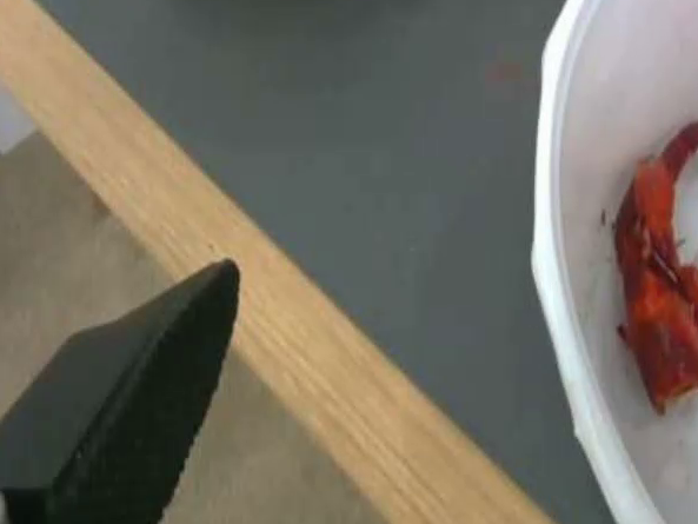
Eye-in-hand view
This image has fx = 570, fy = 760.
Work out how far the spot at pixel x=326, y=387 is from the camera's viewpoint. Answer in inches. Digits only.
9.4
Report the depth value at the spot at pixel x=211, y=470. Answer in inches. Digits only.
43.9
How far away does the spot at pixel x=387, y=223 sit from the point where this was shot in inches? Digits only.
10.3
